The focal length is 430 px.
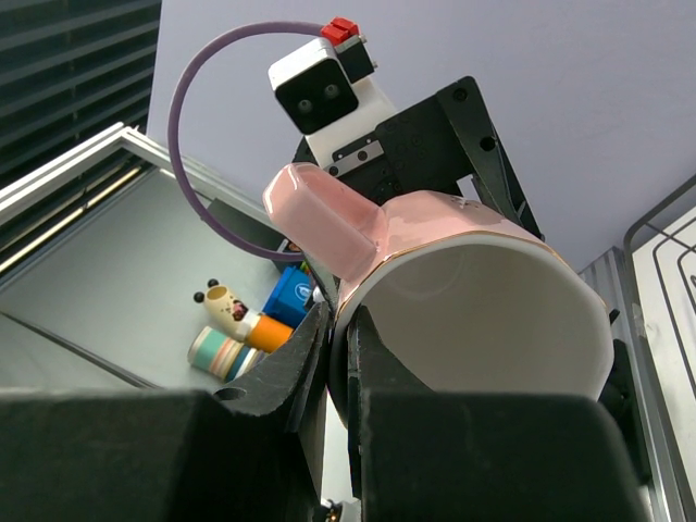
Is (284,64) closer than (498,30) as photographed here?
Yes

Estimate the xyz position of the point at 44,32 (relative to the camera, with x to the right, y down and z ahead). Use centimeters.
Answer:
(-152.2, -110.3, 205.6)

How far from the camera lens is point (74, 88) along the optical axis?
2.394 metres

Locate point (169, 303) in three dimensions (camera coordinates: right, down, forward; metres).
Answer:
(-1.289, 0.312, 2.923)

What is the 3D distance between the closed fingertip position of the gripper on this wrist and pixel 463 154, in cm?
13.4

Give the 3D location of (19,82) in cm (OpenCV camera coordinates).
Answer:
(-165.9, -86.7, 207.4)

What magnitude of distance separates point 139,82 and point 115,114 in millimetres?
284

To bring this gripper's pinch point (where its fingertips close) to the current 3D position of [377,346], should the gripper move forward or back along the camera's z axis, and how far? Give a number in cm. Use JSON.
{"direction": "back", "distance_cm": 4.9}

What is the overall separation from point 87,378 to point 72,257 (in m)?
0.893

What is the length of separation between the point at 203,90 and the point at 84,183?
283.3 cm

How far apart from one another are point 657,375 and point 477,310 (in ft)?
1.566

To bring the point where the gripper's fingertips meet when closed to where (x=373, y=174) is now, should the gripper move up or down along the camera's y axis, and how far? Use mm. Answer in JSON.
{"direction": "up", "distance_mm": 70}

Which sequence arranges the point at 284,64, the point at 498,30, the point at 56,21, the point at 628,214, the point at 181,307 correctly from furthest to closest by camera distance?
the point at 181,307
the point at 56,21
the point at 628,214
the point at 498,30
the point at 284,64

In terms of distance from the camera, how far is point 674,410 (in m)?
0.472

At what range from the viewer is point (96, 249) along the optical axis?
9.806 ft

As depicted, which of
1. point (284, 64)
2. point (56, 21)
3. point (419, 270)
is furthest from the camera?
point (56, 21)

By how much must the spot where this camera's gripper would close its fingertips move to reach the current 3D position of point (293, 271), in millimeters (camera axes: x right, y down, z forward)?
(-458, 75, 2977)

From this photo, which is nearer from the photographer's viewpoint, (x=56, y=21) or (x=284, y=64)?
(x=284, y=64)

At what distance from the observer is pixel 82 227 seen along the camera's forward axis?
303.4 centimetres

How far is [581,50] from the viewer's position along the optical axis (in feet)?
1.831

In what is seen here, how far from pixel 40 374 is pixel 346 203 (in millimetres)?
3050

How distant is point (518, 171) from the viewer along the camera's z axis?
0.689 metres

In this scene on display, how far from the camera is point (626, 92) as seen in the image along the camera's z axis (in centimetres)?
57.2

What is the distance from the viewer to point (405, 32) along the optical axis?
61.0 centimetres

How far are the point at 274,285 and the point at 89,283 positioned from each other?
124.8 cm

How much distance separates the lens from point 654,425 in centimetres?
48.1

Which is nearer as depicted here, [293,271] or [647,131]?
[647,131]
